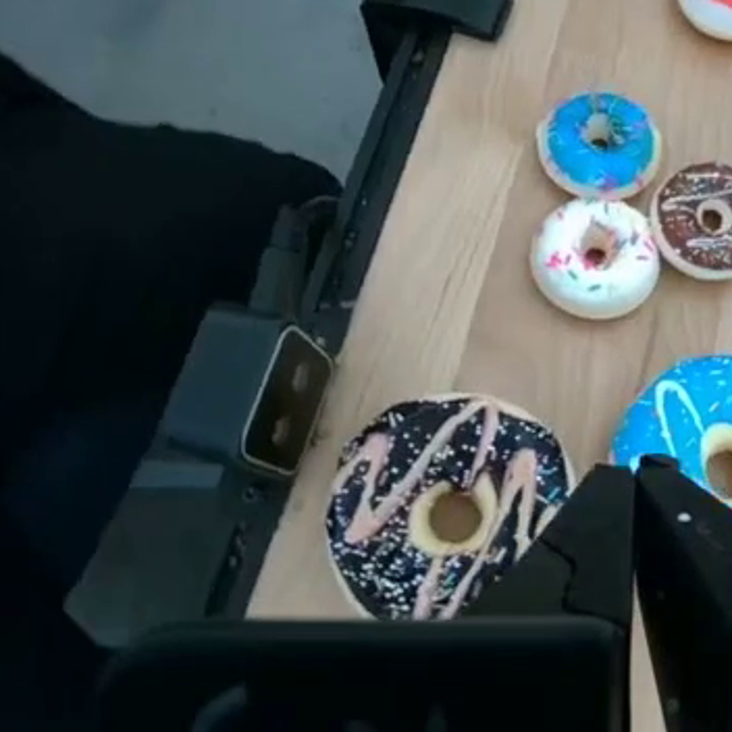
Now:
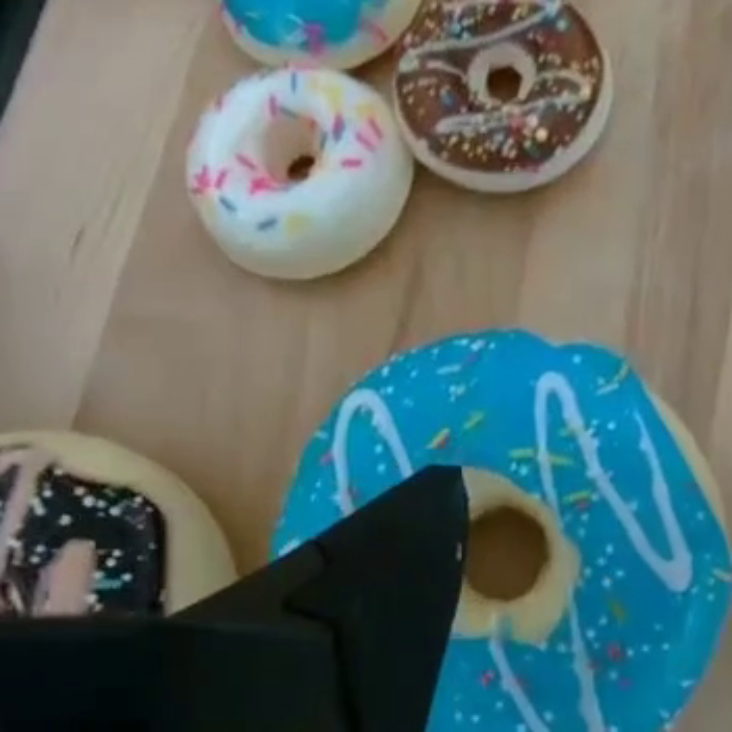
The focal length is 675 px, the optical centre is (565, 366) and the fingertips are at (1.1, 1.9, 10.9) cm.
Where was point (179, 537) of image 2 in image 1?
[565, 453]
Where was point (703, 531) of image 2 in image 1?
out of view
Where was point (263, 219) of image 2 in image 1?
[592, 285]
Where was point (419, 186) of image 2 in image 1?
[657, 271]
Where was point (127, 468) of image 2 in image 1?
[526, 414]
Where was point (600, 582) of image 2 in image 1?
out of view
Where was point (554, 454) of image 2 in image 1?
out of view
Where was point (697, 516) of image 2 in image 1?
out of view
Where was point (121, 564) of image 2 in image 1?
[550, 462]
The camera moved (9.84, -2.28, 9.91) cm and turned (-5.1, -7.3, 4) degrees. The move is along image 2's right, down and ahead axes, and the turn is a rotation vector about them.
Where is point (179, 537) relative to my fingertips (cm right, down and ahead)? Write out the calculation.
Same point in image 1: (565, 453)
Lens distortion: small
Corrected for the turn = (565, 453) rotated by (5.1, 7.3, -4) degrees = (655, 390)
Disparity in x = 655 - 179 = 476 px
Pixels from centre = 655 - 565 = 90 px
Depth = (focal length × move right - pixels from centre × move ahead) / disparity = (675 × 9.84 - 90 × 9.91) / 476 = (6642 - 891.9) / 476 = 5750.1 / 476 = 12.1 cm
Right of the camera = (x - centre x) × depth / focal length = (179 - 565) × 12.1 / 675 = -6.9 cm
Down from the camera = (y - centre y) × depth / focal length = (537 - 366) × 12.1 / 675 = 3.1 cm
From the fingertips = (right, down, depth) - fingertips = (-6.9, 3.1, 12.1) - (1.1, 1.9, 10.9) = (-8.0, 1.2, 1.2) cm
Between the fingers? no
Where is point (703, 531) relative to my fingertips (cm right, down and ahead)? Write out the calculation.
Same point in image 1: out of view, so can't triangulate
Depth ≈ 11.1 cm
Right of the camera = (x - centre x) × depth / focal length = (703 - 565) × 11.1 / 675 = 2.3 cm
Down from the camera = (y - centre y) × depth / focal length = (531 - 366) × 11.1 / 675 = 2.7 cm
From the fingertips = (right, down, depth) - fingertips = (2.3, 2.7, 11.1) - (1.1, 1.9, 10.9) = (1.2, 0.8, 0.2) cm
Between the fingers? yes
